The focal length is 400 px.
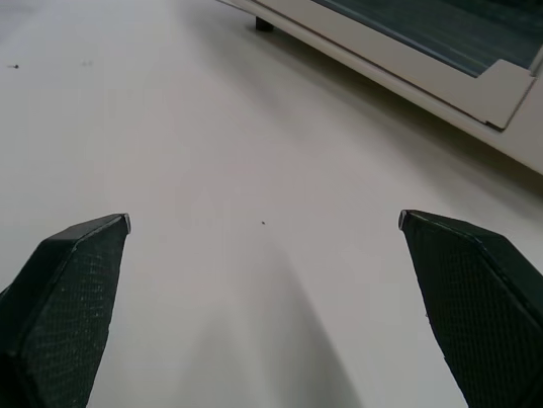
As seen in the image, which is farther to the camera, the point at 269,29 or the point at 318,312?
the point at 269,29

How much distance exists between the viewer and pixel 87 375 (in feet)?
0.239

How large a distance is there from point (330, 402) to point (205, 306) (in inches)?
1.94

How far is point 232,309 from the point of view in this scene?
0.137 meters

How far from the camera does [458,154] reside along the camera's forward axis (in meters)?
0.239

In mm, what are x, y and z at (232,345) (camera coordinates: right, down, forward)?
(-13, 45, 126)

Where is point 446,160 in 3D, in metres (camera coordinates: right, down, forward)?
(0.099, -0.025, 0.232)

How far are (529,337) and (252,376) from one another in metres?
0.079

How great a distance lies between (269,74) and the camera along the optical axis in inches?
11.54

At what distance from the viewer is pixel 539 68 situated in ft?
0.629

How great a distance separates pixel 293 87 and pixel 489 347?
0.237m

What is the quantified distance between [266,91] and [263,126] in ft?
0.152

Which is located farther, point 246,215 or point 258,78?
point 258,78

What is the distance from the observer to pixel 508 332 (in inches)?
2.60

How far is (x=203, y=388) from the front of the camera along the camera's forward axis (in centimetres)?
11.4

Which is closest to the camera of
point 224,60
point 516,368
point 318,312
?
point 516,368

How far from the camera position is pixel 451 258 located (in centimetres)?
8.2

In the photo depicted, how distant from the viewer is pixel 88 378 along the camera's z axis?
0.073 metres

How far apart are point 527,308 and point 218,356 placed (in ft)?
0.284

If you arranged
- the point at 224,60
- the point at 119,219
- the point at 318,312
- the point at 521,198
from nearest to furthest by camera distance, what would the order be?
the point at 119,219
the point at 318,312
the point at 521,198
the point at 224,60

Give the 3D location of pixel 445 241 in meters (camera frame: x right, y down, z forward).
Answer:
(0.036, 0.008, 0.085)

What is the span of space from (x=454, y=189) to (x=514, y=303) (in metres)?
0.158

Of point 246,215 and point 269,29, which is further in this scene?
point 269,29
